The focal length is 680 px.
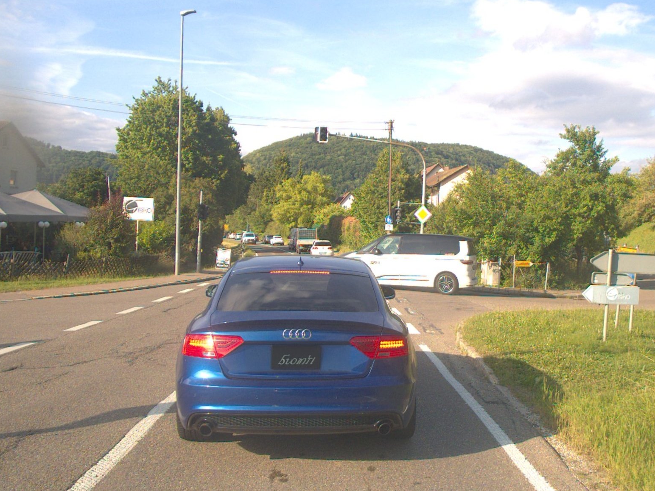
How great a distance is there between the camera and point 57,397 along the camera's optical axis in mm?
6899

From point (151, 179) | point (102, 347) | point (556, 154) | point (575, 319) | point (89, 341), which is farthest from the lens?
point (151, 179)

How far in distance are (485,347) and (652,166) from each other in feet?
254

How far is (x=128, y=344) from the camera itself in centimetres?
1057

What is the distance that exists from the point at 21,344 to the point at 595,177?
23.7 metres

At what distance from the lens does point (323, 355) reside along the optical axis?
4596 mm

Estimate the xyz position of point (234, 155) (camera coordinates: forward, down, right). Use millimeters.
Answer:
(72676, -8997, -9747)

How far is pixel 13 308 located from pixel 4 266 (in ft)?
24.6

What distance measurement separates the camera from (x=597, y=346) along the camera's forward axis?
10.4 metres

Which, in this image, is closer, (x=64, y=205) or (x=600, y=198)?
(x=600, y=198)

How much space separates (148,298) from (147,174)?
121 feet

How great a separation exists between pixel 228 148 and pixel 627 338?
206ft

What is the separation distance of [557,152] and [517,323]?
727 inches

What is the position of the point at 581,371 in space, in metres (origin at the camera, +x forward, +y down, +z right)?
(8.03, 1.43, 3.02)

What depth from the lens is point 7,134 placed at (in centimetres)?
5266

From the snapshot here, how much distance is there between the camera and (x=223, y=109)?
239 ft

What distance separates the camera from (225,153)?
235 feet

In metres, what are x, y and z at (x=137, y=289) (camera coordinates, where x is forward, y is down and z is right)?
(22.71, 1.37, -6.20)

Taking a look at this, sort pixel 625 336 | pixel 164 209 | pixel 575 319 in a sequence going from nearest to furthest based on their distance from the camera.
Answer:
pixel 625 336
pixel 575 319
pixel 164 209

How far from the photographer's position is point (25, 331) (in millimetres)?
12754

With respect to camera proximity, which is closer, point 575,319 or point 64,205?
point 575,319

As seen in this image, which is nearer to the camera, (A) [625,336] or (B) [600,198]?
(A) [625,336]

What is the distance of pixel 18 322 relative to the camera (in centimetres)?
1431
